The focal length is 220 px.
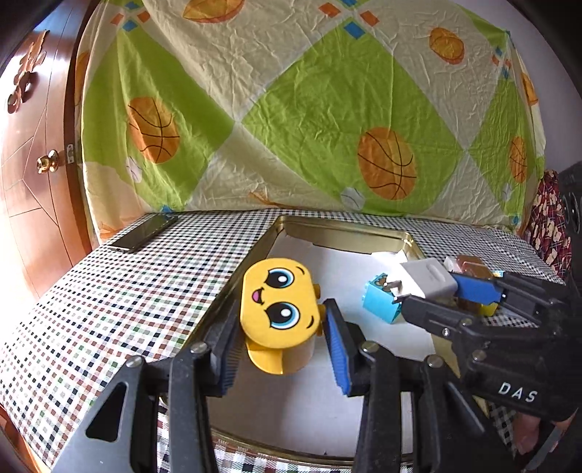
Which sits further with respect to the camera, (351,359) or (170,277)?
(170,277)

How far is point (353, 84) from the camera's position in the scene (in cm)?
33.5

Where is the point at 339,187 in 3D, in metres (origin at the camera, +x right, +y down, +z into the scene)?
(0.119, -0.132, 0.456)

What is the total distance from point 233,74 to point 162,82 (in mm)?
159

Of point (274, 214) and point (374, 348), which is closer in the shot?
point (374, 348)

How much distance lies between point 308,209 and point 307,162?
0.112 m

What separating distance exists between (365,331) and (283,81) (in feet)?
1.405

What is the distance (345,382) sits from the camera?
0.066m

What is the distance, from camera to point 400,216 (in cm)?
49.9

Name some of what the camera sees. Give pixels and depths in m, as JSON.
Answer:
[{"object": "phone", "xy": [144, 233], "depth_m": 0.363}, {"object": "blue cube", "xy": [382, 304], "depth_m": 0.196}, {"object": "charger", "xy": [426, 278], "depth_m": 0.128}, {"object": "gold metal tray", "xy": [338, 227], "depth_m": 0.314}]

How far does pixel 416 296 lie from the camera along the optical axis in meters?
0.118

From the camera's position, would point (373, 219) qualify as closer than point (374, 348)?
No

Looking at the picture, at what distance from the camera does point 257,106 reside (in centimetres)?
36.3

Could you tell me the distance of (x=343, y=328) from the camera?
0.090 meters

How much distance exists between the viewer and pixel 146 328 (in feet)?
0.595

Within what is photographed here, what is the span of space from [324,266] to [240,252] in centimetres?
12.8

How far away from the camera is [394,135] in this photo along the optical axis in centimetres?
38.3

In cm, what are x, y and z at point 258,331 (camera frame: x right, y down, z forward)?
(-1.1, 3.7, 9.3)
